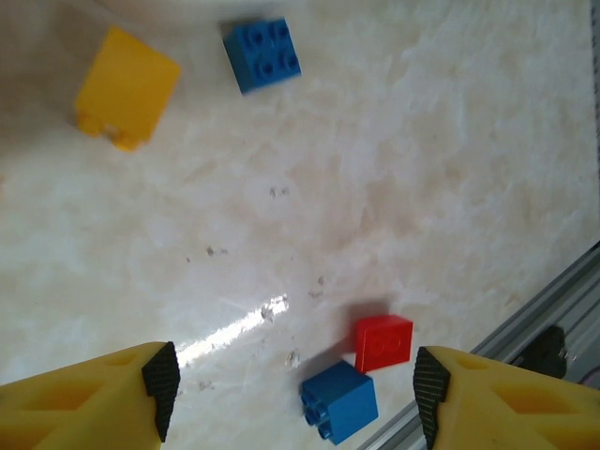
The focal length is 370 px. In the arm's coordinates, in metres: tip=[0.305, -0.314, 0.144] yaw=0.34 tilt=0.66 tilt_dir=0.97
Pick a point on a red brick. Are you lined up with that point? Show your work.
Red brick: at (382, 342)
Spot straight below the gripper: (171, 273)
Gap right in the image ≈ 0.140 m
Gap up in the image ≈ -0.060 m
Image right, in the arm's axes = (cos(yaw), sin(yaw)) = (cos(0.34), sin(0.34)) = (0.943, 0.333)
Image up, in the arm's axes = (-sin(yaw), cos(yaw)) = (-0.333, 0.943)
Move = gap right · image right + gap up · image up = 0.140 · (0.943, 0.333) + (-0.060) · (-0.333, 0.943) = (0.152, -0.010) m
New position = tip + move = (0.305, -0.314) + (0.152, -0.010) = (0.457, -0.324) m
Length of the move = √(0.152² + (-0.010)²) = 0.152 m
Lined up (within 0.02 m)? 0.152 ≥ 0.02, so no
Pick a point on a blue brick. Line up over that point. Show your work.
Blue brick: at (339, 400)
Spot straight below the gripper: (171, 273)
Gap right in the image ≈ 0.096 m
Gap up in the image ≈ -0.087 m
Image right, in the arm's axes = (cos(yaw), sin(yaw)) = (cos(0.34), sin(0.34)) = (0.943, 0.333)
Image up, in the arm's axes = (-sin(yaw), cos(yaw)) = (-0.333, 0.943)
Move = gap right · image right + gap up · image up = 0.096 · (0.943, 0.333) + (-0.087) · (-0.333, 0.943) = (0.119, -0.050) m
New position = tip + move = (0.305, -0.314) + (0.119, -0.050) = (0.424, -0.364) m
Length of the move = √(0.119² + (-0.050)²) = 0.129 m
Already lined up (within 0.02 m)? 0.129 ≥ 0.02, so no
